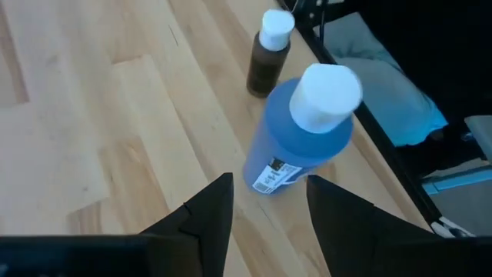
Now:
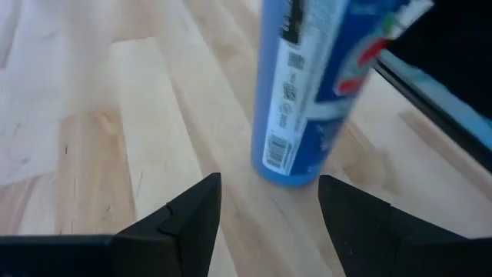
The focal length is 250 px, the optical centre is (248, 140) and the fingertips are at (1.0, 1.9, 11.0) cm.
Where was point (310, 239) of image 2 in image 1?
[287, 238]
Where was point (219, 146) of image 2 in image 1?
[220, 166]
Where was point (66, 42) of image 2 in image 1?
[71, 67]
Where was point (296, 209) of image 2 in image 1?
[277, 215]
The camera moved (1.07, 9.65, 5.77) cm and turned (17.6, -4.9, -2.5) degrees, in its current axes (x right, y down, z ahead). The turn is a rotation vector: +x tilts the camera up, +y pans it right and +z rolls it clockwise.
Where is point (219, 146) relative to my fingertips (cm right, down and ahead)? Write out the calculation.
Same point in image 1: (220, 166)
Lens distortion: small
Corrected for the turn = (220, 166) rotated by (-17.6, 4.9, 2.5) degrees = (237, 248)
Shift in y = 248 - 146 = 102 px
Pixels from centre = 248 - 140 = 108 px
Depth = (focal length * move down - pixels from centre * move ahead) / shift = (250 * 9.65 - 108 * 5.77) / 102 = (2412.5 - 623.16) / 102 = 1789.34 / 102 = 17.5 cm
Right of the camera = (x - centre x) * depth / focal length = (219 - 248) * 17.5 / 250 = -2.0 cm
Down from the camera = (y - centre y) * depth / focal length = (146 - 140) * 17.5 / 250 = 0.4 cm
From the fingertips = (right, down, depth) - fingertips = (-2.0, 0.4, 17.5) - (1.0, 1.9, 11.0) = (-3.0, -1.5, 6.5) cm
Between the fingers? no
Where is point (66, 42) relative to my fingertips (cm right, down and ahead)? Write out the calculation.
Same point in image 1: (71, 67)
Lens distortion: small
Corrected for the turn = (71, 67) rotated by (-17.6, 4.9, 2.5) degrees = (109, 141)
Shift in y = 141 - 42 = 99 px
Pixels from centre = 141 - 140 = 1 px
Depth = (focal length * move down - pixels from centre * move ahead) / shift = (250 * 9.65 - 1 * 5.77) / 99 = (2412.5 - 5.77) / 99 = 2406.73 / 99 = 24.3 cm
Right of the camera: about -18.0 cm
Down from the camera: about -9.6 cm
From the fingertips = (right, down, depth) - fingertips = (-18.0, -9.6, 24.3) - (1.0, 1.9, 11.0) = (-19.0, -11.5, 13.3) cm
Between the fingers? no
